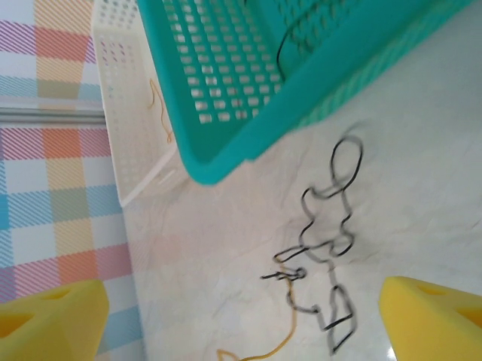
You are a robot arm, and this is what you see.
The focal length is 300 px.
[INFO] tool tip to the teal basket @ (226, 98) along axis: 15cm
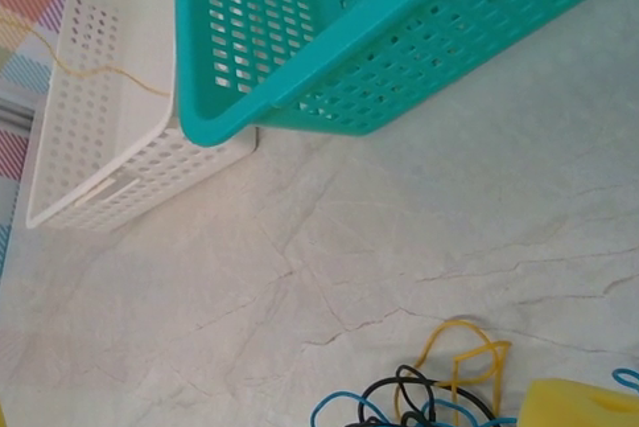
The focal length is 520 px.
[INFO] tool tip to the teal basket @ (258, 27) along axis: 27cm
